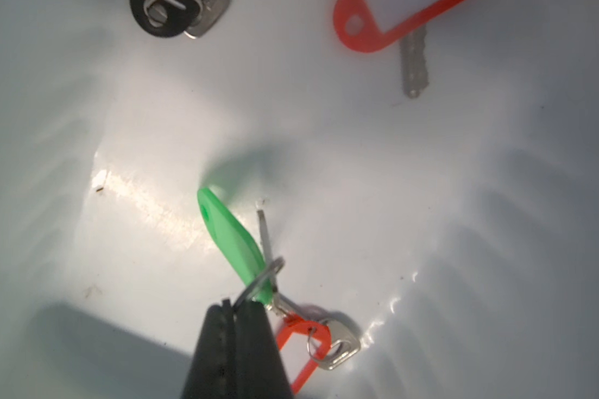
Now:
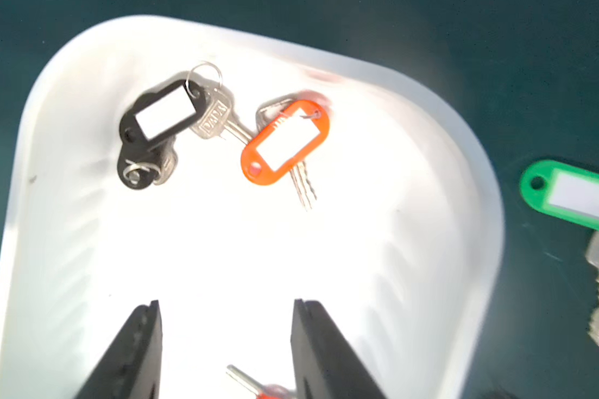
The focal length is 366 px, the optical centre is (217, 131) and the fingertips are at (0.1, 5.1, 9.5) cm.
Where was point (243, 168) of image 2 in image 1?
[335, 23]
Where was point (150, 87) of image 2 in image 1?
out of view
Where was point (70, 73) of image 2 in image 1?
out of view
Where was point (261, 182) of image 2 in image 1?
[359, 47]
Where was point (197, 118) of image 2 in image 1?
out of view
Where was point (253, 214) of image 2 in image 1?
[328, 96]
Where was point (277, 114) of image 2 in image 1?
out of view
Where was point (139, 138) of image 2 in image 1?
out of view
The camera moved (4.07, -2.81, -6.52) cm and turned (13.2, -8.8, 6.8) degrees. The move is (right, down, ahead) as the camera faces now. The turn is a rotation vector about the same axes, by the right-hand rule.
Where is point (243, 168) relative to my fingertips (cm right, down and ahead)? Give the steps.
Same point in image 1: (335, 23)
Lens distortion: small
With the camera's turn undone = (335, 23) rotated by (-13.2, 8.8, -6.8) degrees = (385, 90)
Shift in x = 385 - 243 = 142 px
Pixels from centre = 385 - 217 = 168 px
Depth = (focal length * move right - pixels from centre * move ahead) / shift = (366 * 4.07 - 168 * (-6.52)) / 142 = (1489.62 - (-1095.36)) / 142 = 2584.98 / 142 = 18.2 cm
Right of the camera = (x - centre x) * depth / focal length = (243 - 217) * 18.2 / 366 = 1.3 cm
Down from the camera = (y - centre y) * depth / focal length = (168 - 131) * 18.2 / 366 = 1.8 cm
From the fingertips = (right, down, depth) - fingertips = (1.3, 1.8, 18.2) - (0.1, 5.1, 9.5) = (1.2, -3.3, 8.7) cm
Between the fingers? no
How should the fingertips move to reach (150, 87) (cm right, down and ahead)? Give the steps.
Same point in image 1: out of view, so can't triangulate
Depth by eye ~ 18.1 cm
Right of the camera = (x - centre x) * depth / focal length = (150 - 217) * 18.1 / 366 = -3.3 cm
Down from the camera = (y - centre y) * depth / focal length = (87 - 131) * 18.1 / 366 = -2.2 cm
From the fingertips = (right, down, depth) - fingertips = (-3.3, -2.2, 18.1) - (0.1, 5.1, 9.5) = (-3.4, -7.3, 8.6) cm
Between the fingers? no
